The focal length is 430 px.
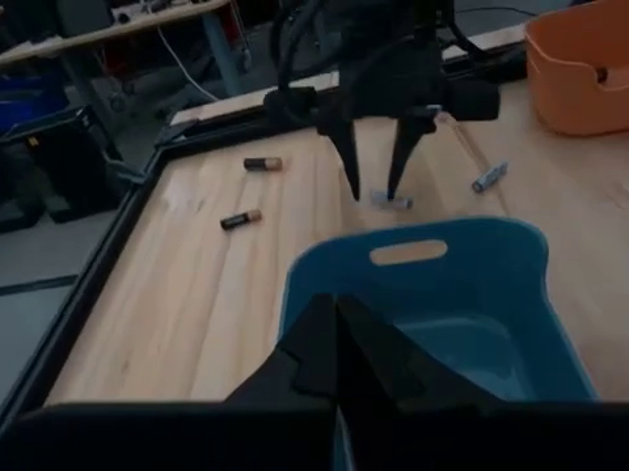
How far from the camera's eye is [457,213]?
379mm

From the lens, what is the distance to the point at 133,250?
45.9 centimetres

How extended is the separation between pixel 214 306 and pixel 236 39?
333.8 cm

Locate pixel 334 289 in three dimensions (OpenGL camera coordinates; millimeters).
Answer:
(13, -36, -284)

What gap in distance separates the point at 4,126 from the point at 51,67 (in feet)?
2.10

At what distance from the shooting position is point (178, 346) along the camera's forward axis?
337 mm

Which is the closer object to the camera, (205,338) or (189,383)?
(189,383)

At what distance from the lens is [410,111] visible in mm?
333

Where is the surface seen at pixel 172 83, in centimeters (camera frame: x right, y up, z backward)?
(-115.1, 123.3, -336.8)

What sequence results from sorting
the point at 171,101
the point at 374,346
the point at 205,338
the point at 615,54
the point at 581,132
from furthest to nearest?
1. the point at 171,101
2. the point at 615,54
3. the point at 581,132
4. the point at 205,338
5. the point at 374,346

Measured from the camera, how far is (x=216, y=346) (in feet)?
1.08

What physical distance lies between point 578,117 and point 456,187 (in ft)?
0.42

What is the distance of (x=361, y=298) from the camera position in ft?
0.96

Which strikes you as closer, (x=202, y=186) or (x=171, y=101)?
(x=202, y=186)

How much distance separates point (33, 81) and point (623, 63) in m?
3.59

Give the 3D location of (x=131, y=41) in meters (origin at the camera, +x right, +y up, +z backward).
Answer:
(-1.301, 1.383, -2.941)

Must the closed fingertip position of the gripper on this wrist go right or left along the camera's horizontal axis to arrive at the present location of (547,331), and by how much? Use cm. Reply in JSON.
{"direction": "right", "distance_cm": 11.8}

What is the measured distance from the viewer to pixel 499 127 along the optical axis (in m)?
0.47

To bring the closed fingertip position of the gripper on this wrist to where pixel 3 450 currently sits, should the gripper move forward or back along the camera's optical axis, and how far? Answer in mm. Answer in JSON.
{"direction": "back", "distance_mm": 76}

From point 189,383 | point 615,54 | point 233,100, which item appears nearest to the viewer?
point 189,383

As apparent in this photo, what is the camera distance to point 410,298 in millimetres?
290

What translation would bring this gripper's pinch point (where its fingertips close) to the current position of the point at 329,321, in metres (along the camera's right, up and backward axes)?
(-0.001, 0.003, 0.024)

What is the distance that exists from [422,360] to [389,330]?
1.3cm

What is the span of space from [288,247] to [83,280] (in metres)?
0.21

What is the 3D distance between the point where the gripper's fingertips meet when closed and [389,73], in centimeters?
23.0

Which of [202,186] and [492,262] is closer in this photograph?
[492,262]

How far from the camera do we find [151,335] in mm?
354
